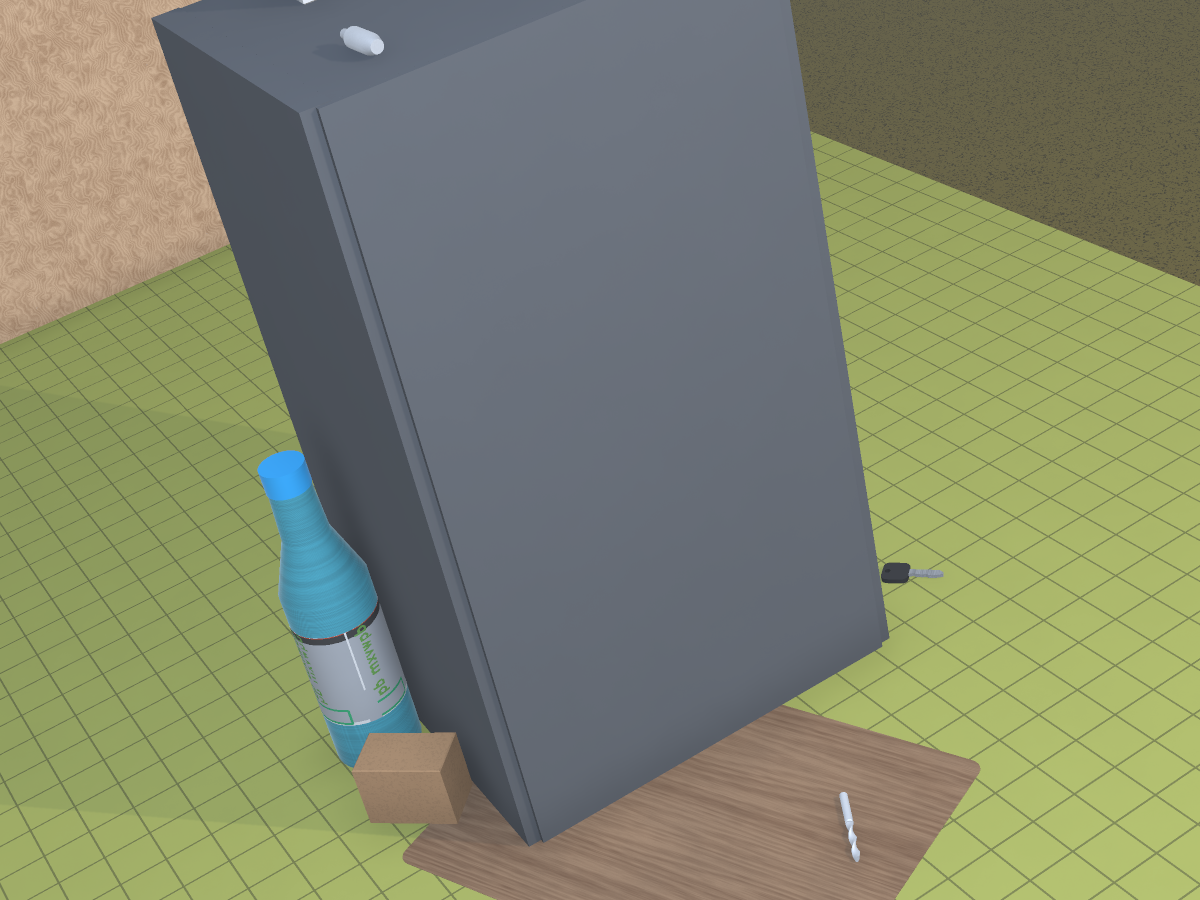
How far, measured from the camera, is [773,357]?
1.12 meters

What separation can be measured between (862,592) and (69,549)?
709 mm

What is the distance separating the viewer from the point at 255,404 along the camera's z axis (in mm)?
1724

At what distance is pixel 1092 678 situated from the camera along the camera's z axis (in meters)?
1.20

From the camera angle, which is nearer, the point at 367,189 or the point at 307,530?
the point at 367,189

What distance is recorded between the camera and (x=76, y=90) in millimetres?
1886

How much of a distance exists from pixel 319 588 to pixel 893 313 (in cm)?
64.7

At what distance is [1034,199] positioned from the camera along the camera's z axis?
3.04m

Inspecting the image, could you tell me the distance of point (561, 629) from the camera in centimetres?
111.4

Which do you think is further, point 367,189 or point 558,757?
point 558,757

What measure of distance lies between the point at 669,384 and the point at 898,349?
0.54m

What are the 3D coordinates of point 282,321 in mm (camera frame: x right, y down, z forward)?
(-191, -77, 1131)

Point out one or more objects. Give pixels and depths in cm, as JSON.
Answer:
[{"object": "box", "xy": [412, 778], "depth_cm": 118.8}]

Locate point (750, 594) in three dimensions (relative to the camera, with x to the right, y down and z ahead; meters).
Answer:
(0.095, 0.091, 1.182)

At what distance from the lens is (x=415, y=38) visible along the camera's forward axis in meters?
0.96

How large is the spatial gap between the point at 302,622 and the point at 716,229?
37.6 cm

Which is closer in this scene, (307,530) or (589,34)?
(589,34)

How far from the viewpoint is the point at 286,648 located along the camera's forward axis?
1.40m
